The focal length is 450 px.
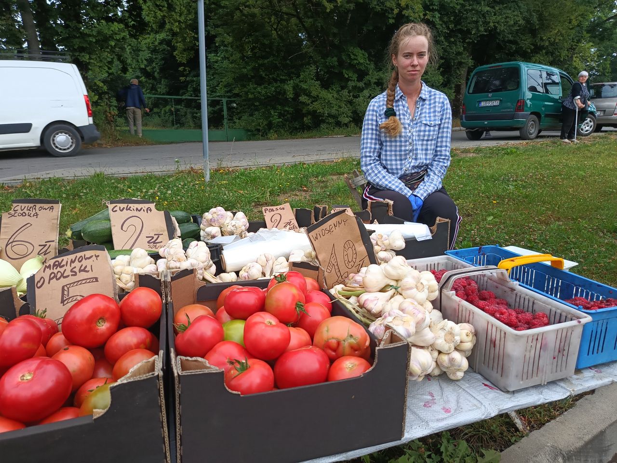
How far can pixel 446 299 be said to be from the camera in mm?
1897

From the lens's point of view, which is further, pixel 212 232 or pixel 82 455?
pixel 212 232

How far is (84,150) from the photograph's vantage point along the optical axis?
38.9ft

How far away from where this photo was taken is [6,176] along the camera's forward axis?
23.2 ft

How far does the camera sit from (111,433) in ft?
3.46

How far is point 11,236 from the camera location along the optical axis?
8.11 ft

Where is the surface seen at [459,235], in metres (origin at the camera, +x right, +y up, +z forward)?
(1.56, -0.04, 4.70)

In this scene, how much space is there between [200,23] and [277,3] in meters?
13.3

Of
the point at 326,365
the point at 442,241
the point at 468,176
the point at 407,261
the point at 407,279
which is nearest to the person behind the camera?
the point at 326,365

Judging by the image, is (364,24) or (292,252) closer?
(292,252)

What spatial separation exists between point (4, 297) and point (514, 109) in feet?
41.2

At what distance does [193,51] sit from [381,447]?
23649mm

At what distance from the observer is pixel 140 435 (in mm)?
1092

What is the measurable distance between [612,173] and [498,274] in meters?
6.88

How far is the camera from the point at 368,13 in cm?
1736

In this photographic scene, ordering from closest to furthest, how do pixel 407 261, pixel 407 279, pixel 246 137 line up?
pixel 407 279 → pixel 407 261 → pixel 246 137

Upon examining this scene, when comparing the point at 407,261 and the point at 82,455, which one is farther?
the point at 407,261

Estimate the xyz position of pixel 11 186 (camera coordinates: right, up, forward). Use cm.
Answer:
(-399, 60, 610)

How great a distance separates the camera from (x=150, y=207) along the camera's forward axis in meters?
2.69

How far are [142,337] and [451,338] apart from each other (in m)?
1.05

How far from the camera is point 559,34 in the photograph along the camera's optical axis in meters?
20.9

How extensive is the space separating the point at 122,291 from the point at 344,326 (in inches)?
43.6

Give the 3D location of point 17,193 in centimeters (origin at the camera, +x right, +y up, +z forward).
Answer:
(-351, 46, 546)
